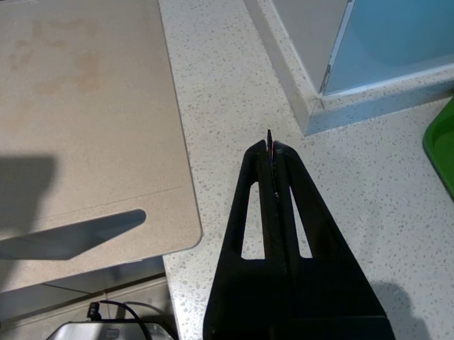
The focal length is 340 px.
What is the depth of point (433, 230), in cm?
32.1
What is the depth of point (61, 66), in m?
0.398
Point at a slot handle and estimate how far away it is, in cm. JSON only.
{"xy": [66, 235], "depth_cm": 31.5}
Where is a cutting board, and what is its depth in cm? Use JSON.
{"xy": [55, 120], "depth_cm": 36.5}
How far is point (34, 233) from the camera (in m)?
0.314
